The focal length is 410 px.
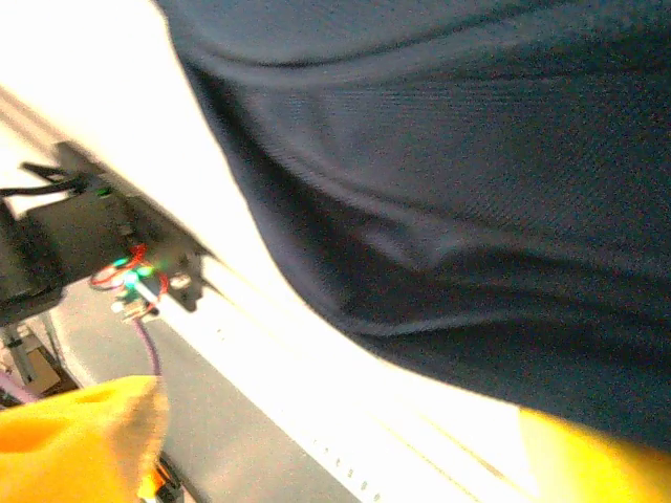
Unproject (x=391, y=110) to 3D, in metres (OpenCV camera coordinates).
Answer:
(0.022, -0.050, 0.149)

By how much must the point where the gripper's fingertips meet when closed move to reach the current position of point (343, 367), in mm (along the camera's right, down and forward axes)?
(5, 34, 143)

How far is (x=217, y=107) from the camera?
20.3 centimetres

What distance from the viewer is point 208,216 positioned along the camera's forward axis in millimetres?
268

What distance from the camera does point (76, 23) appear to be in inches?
10.91

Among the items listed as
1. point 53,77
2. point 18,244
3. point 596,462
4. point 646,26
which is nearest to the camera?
point 596,462

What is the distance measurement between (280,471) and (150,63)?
329 mm

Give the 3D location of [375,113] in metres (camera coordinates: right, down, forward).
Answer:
(0.016, -0.051, 0.153)

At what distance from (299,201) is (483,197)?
0.290 ft

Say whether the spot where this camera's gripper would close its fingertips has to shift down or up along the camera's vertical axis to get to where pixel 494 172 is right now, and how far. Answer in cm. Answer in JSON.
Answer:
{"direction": "up", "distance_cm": 6.0}

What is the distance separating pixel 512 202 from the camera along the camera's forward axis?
13.4cm

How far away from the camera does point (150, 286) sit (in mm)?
349

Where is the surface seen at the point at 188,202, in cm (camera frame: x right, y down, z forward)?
(-9.7, -3.2, 27.7)

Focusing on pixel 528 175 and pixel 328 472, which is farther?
pixel 328 472

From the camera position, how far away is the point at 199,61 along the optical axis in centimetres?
19.8

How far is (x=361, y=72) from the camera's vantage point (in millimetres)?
149

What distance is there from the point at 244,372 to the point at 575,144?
0.910 feet

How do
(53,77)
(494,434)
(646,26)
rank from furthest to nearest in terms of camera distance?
(53,77)
(494,434)
(646,26)

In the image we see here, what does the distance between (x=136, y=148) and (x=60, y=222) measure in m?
0.077

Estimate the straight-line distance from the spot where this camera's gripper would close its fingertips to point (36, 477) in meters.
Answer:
0.056

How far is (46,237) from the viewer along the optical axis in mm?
283

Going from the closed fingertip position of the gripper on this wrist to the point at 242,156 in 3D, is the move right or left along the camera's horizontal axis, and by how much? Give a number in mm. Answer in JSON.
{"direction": "left", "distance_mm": 45}

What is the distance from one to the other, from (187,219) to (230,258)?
46 mm

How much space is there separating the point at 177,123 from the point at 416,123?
0.165m

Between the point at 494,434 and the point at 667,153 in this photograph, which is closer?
the point at 667,153

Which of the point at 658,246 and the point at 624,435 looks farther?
the point at 658,246

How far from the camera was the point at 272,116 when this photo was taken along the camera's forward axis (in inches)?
7.34
